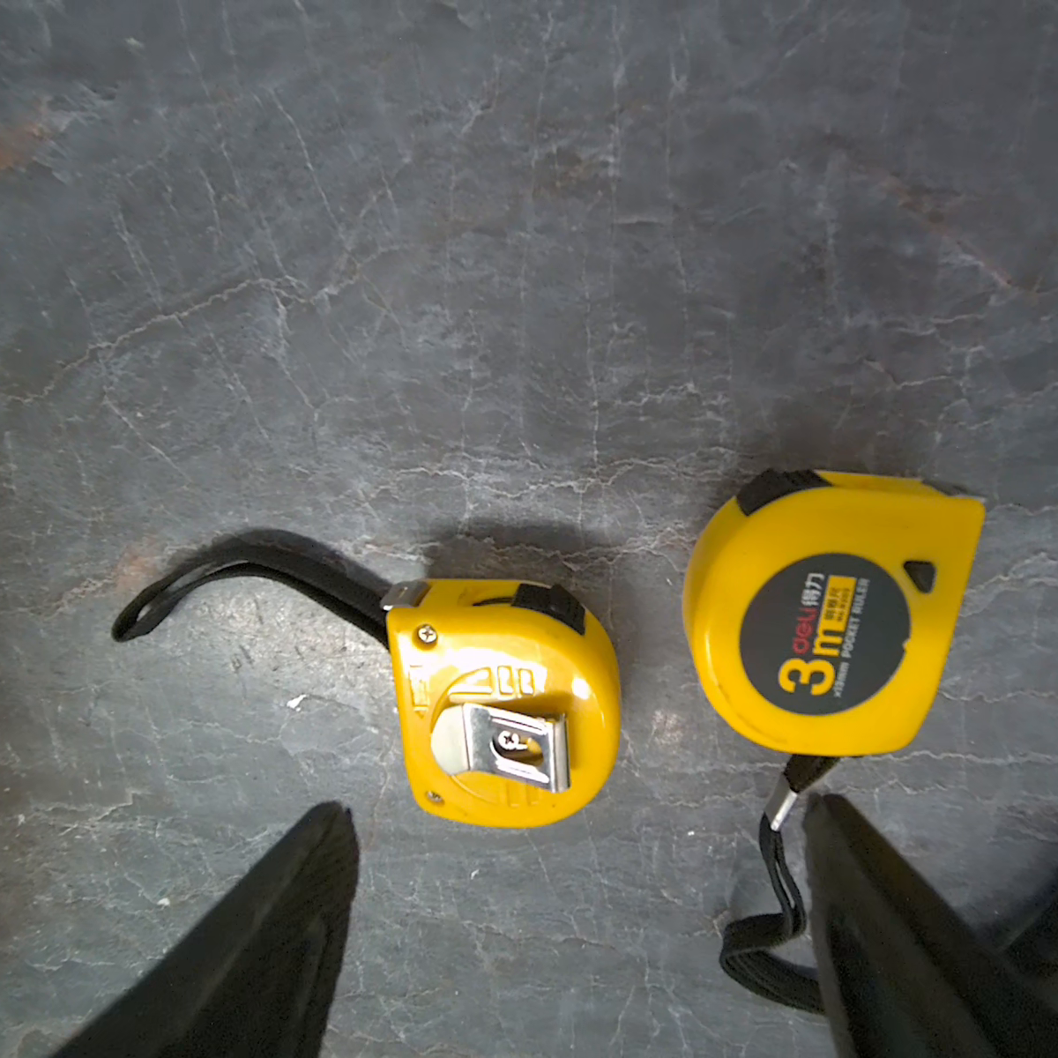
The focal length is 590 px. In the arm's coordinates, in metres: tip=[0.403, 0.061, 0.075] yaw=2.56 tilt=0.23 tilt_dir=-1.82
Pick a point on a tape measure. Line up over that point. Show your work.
Tape measure: at (507, 677)
Going straight down, the gripper lands at: (594, 700)
Error right in the picture: about -0.021 m
Error up in the picture: about 0.005 m
Picture right, in the arm's axes = (cos(yaw), sin(yaw)) = (cos(2.56), sin(2.56)) = (-0.836, 0.549)
Picture up, in the arm's axes = (-sin(yaw), cos(yaw)) = (-0.549, -0.836)
Move = error right * picture right + error up * picture up = -0.021 * (-0.836, 0.549) + 0.005 * (-0.549, -0.836) = (0.015, -0.016) m
Target = tip + move = (0.403, 0.061) + (0.015, -0.016) = (0.418, 0.045) m
Length of the move = sqrt(0.015^2 + (-0.016)^2) = 0.022 m
Lined up to begin with (within 0.02 m)? 0.022 >= 0.02, so no
